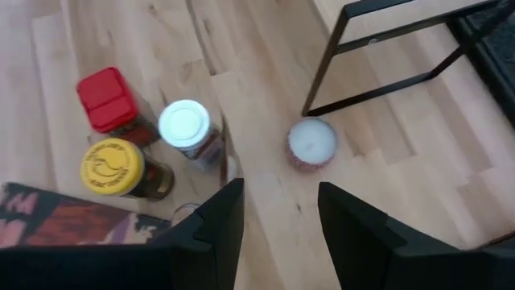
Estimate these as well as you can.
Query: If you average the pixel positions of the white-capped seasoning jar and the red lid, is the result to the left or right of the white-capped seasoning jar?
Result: left
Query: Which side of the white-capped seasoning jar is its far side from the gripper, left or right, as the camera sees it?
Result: left
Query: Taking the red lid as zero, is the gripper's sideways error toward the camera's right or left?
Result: right
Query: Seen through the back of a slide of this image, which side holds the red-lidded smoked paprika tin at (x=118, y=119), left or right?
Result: right
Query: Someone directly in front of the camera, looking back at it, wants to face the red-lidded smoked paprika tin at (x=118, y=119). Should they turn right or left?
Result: right
